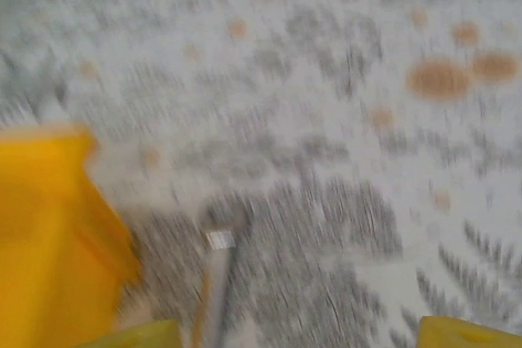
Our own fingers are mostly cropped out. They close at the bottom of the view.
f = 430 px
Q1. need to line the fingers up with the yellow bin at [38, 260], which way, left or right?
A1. left

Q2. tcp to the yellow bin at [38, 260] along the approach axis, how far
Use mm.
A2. 47 millimeters

